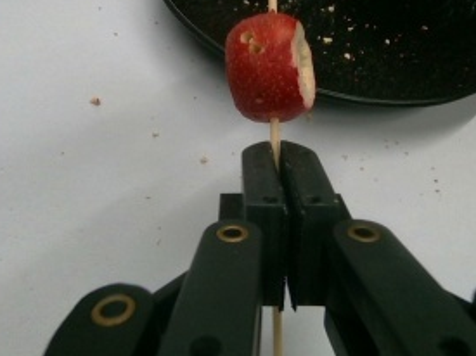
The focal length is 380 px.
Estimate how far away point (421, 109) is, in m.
0.193
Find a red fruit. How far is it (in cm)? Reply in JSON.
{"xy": [270, 80], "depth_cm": 8.5}
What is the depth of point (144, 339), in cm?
5.1
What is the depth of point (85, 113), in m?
0.163
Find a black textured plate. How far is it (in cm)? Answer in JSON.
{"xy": [409, 37], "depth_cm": 21.2}
